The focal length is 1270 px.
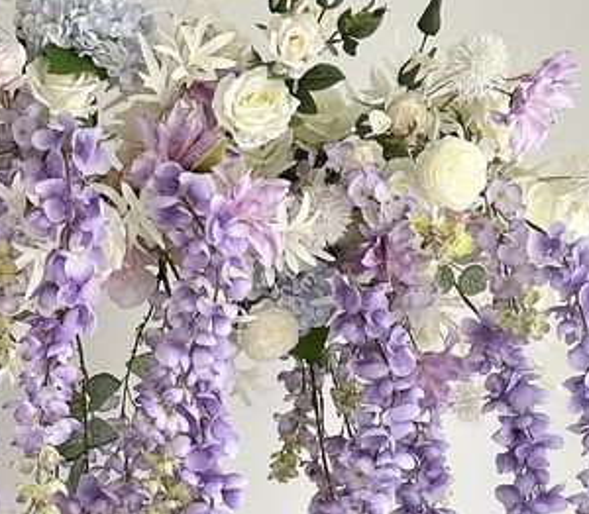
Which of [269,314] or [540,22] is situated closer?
[269,314]

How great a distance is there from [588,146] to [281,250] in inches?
49.9

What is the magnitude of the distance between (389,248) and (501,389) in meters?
0.17

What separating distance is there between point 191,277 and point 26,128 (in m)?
0.19

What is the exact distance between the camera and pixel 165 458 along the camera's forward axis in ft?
3.57

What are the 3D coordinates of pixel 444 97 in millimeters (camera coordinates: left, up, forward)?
(-140, 148, 1197)

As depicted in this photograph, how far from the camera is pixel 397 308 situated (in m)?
1.16

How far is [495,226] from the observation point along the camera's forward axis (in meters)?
1.16

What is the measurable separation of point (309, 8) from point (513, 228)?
0.88 ft

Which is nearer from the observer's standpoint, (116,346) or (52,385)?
(52,385)

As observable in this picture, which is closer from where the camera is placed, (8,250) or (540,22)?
(8,250)

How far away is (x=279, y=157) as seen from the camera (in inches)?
46.4

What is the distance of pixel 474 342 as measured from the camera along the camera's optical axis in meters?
1.19

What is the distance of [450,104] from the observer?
3.92 feet

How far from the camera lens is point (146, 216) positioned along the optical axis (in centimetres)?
111

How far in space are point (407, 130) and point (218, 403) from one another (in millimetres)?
306

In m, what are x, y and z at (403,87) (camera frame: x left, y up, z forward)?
(-0.10, 0.16, 1.22)

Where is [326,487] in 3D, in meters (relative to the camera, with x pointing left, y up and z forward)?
(-0.03, -0.23, 1.23)

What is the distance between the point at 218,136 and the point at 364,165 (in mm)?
132

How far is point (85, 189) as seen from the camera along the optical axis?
1.06 m

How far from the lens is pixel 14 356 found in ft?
3.44
